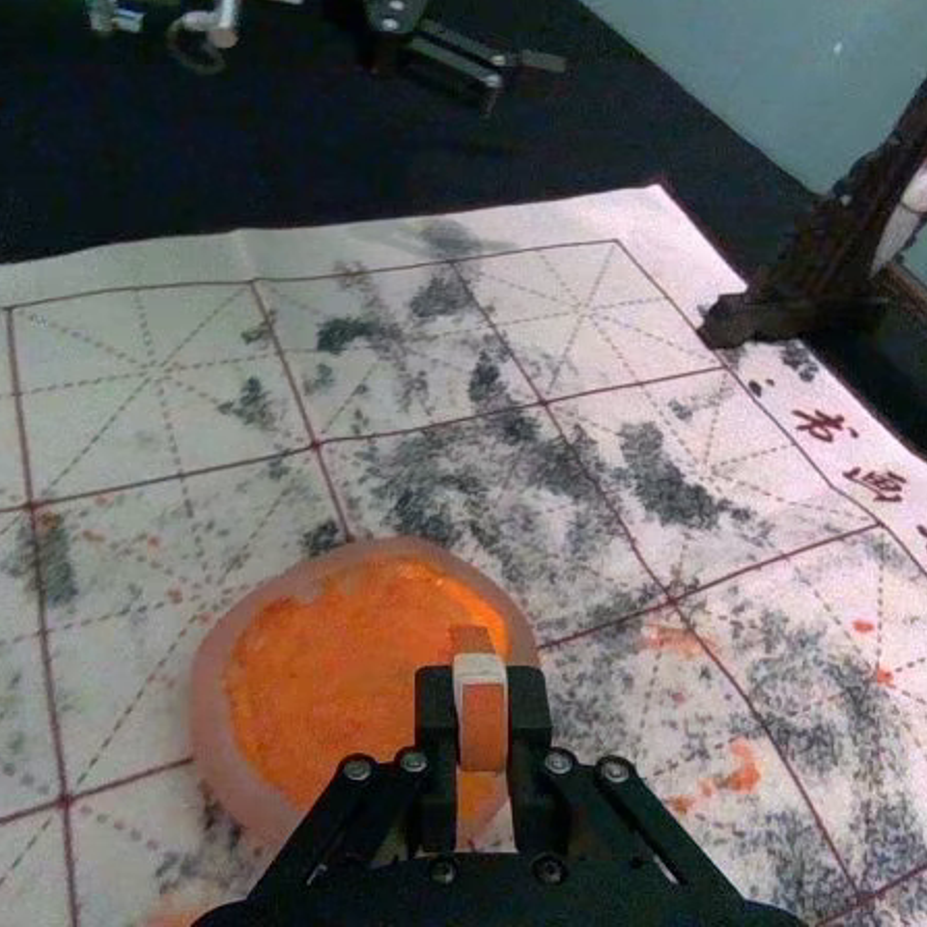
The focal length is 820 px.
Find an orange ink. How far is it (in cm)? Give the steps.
Position in the image: (332, 681)
Edges: (244, 758), (447, 577)
Span in pixels = sqrt((447 - 244)^2 + (758 - 577)^2) = 272 px
Actual span ≈ 8.1 cm
Depth = focal length * actual span / span in pixels = 820 * 8.1 / 272 = 24.4 cm
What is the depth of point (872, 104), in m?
0.467
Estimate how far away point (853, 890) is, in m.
0.227
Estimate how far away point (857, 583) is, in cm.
29.5
